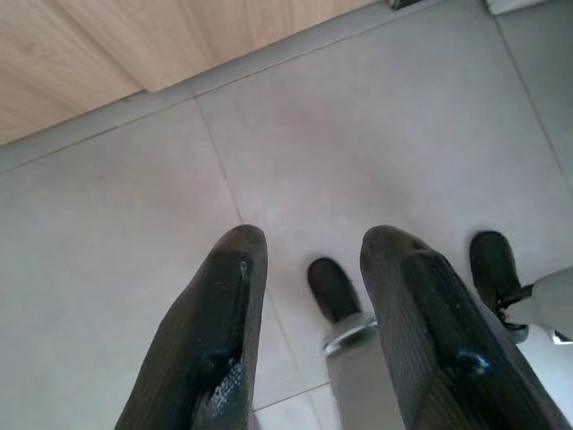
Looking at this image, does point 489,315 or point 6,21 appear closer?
point 489,315

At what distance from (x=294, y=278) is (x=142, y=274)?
273 millimetres

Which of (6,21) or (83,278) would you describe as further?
(83,278)

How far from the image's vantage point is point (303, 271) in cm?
64.2

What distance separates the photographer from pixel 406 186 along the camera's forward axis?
64.9cm

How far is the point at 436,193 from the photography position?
25.48 inches

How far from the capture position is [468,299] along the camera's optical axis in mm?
64

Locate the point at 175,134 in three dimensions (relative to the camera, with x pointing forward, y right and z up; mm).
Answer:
(665, -210, 142)

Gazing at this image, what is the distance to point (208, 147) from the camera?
66.3cm

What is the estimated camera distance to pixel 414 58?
66.6 cm

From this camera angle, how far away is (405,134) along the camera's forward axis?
2.153ft

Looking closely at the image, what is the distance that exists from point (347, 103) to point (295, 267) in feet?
1.02

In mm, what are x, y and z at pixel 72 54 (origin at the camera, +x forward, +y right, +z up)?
(479, -290, 210)

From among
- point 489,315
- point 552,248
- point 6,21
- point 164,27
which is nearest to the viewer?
point 489,315

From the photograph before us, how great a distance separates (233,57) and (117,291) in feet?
1.53

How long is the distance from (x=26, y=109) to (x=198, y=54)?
28.3 centimetres

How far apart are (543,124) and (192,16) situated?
63.0cm

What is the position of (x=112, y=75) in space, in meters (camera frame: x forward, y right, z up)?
(0.560, -0.276, 0.212)

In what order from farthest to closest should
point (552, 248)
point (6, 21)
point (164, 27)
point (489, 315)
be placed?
point (552, 248), point (164, 27), point (6, 21), point (489, 315)

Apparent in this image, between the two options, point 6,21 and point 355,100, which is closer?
point 6,21

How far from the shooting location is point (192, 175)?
66.0 cm

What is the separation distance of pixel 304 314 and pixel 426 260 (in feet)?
1.94

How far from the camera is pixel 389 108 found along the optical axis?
2.165 ft
